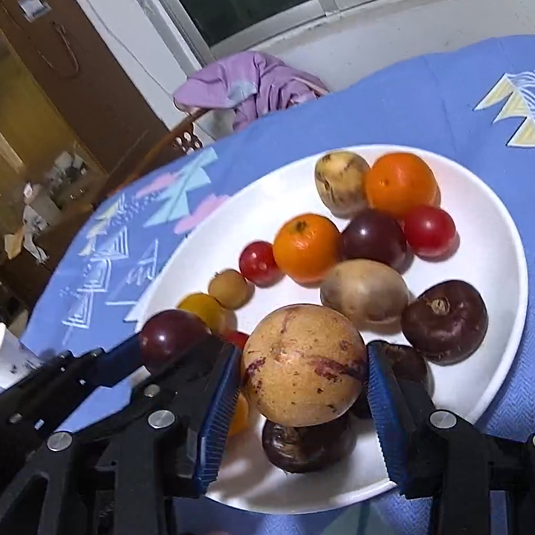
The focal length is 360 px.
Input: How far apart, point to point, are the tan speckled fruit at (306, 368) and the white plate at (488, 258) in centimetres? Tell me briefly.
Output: I get 12.6 centimeters.
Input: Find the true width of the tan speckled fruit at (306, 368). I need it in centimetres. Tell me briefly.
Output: roughly 4.1 centimeters
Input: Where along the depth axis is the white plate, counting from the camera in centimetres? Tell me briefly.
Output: Its depth is about 17.4 centimeters.
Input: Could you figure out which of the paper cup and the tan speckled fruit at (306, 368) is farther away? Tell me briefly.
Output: the paper cup
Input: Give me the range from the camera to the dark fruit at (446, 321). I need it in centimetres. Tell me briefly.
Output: 15.0 centimeters.
